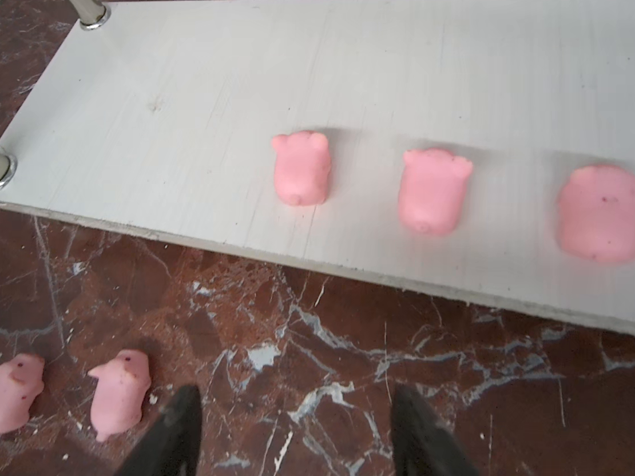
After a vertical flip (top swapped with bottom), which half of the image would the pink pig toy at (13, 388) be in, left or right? left
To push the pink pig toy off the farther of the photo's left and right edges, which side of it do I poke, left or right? left
